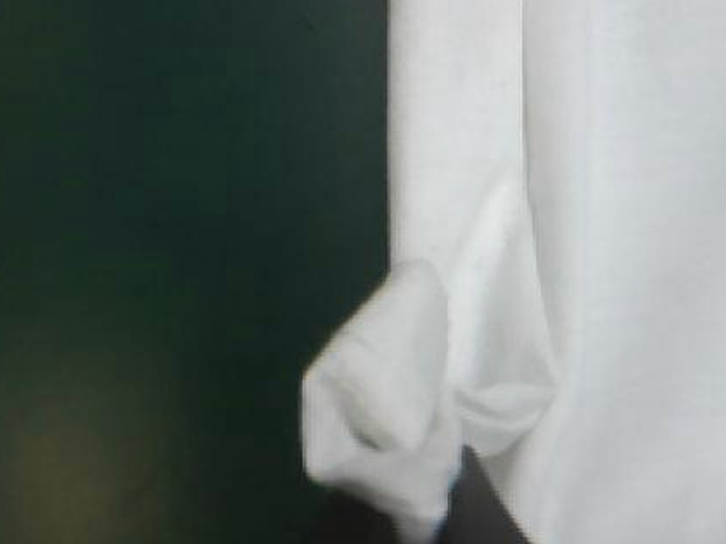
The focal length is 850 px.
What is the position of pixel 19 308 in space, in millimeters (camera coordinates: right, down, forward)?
(-92, 10, 236)

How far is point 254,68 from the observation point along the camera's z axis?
24.0cm

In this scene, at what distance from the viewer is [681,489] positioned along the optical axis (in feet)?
0.69

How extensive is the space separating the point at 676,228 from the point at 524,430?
6.5cm

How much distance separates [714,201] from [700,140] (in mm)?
16

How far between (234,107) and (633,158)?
0.11m

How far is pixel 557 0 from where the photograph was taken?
8.24 inches

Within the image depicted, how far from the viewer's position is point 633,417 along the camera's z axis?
21.1cm

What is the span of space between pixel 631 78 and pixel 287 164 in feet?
0.31

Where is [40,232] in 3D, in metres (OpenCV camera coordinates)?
(-0.087, -0.011, 0.238)

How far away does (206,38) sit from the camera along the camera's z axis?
0.793ft

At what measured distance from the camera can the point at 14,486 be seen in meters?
0.23

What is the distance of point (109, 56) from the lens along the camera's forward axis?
243 millimetres

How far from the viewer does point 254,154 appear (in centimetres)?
23.8

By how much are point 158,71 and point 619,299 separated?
0.456 ft

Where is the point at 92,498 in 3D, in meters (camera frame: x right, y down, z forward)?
(-0.071, 0.060, 0.231)

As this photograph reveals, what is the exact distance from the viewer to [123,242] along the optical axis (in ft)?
0.78
